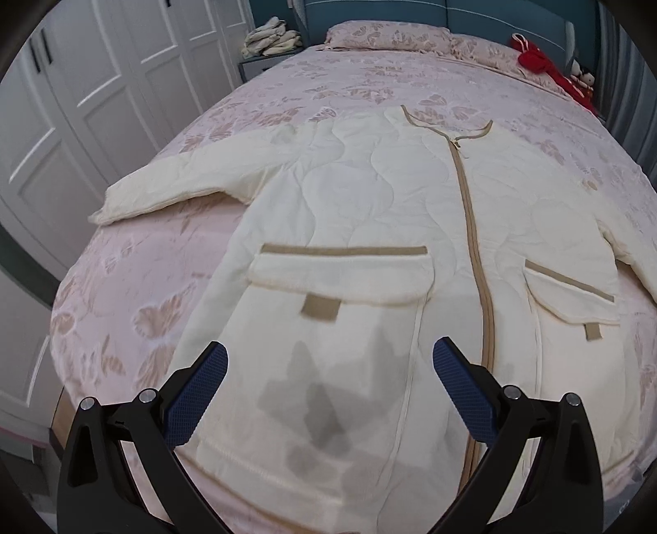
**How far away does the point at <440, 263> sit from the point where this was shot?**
approximately 21.2 centimeters

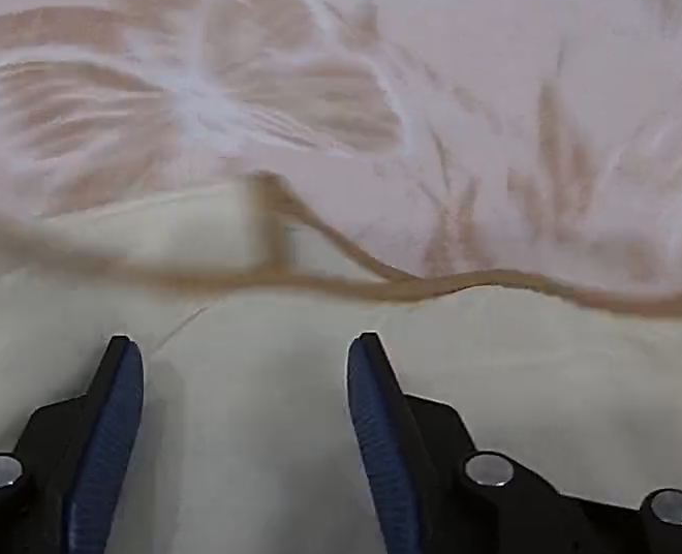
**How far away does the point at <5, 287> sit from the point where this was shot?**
approximately 13.2 centimeters

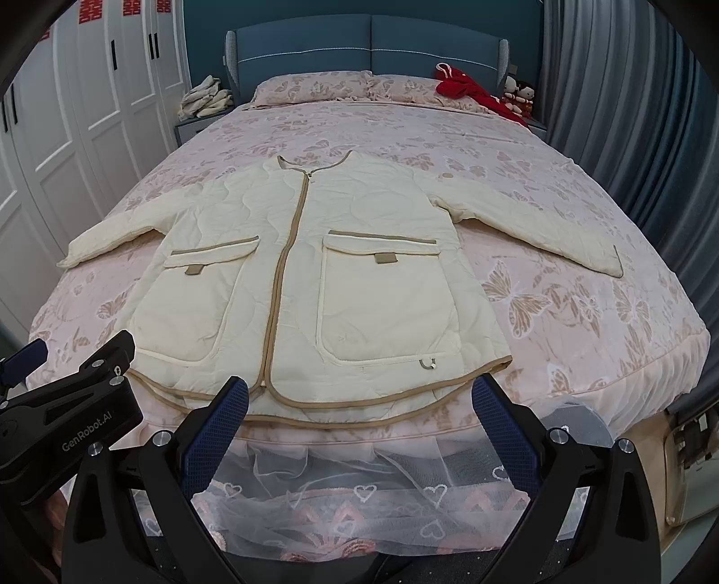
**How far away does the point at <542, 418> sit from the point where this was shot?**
approximately 24.0 centimeters

